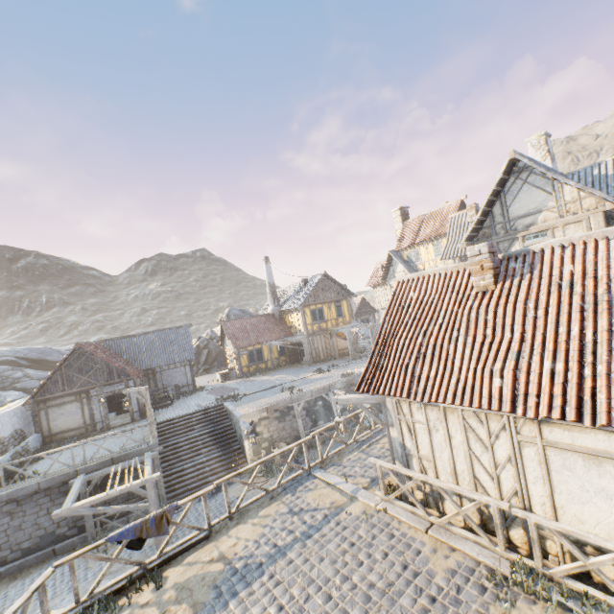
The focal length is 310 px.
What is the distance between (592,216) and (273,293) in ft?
90.1

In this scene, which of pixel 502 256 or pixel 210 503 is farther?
pixel 210 503

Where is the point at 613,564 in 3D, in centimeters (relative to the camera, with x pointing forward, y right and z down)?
(496, 495, 416)

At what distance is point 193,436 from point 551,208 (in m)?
21.7

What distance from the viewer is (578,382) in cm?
525

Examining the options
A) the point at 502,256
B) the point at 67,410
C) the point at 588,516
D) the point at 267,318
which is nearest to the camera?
the point at 588,516

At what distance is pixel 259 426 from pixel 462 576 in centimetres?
1447

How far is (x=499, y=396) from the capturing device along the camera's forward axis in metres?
5.98

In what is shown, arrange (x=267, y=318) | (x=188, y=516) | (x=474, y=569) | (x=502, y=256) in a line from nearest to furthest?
(x=474, y=569) → (x=502, y=256) → (x=188, y=516) → (x=267, y=318)

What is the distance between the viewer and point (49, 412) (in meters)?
19.0

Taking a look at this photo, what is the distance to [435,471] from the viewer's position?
7.27 meters

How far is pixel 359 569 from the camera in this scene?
6.40 m

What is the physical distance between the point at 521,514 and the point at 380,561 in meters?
2.98

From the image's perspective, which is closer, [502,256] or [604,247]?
[604,247]

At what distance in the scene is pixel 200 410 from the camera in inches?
832

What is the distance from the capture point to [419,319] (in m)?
8.80

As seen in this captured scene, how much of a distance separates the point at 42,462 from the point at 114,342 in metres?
11.7

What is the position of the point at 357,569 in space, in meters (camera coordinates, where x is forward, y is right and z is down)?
(6.41, 1.05, 5.48)

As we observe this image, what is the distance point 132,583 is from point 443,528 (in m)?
7.26

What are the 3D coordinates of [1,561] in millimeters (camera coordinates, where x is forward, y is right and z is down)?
(13008, -12947, 10792)

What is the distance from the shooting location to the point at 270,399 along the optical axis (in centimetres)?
2067

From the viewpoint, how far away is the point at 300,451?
1923 cm
